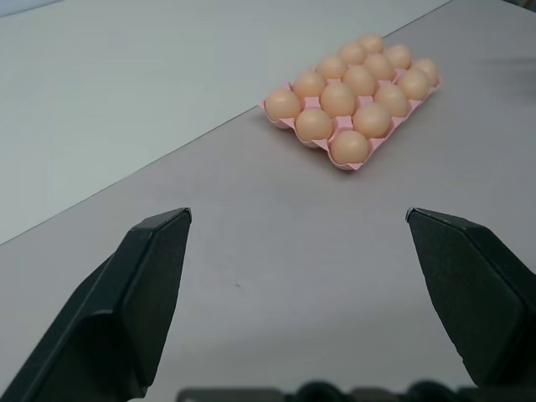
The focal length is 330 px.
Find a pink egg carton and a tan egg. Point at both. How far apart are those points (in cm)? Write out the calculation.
Pink egg carton: pixel (343, 123), depth ≈ 35.9 cm
Tan egg: pixel (371, 121), depth ≈ 34.6 cm
Offset across the image ≈ 2.6 cm
Depth offset = 35.9 - 34.6 = 1.3 cm
Total distance = √(offset across the image² + depth offset²) = √(2.6² + 1.3²) = 2.9 cm
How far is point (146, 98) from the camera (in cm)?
40.9
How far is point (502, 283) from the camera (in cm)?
6.4
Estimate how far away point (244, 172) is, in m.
0.35
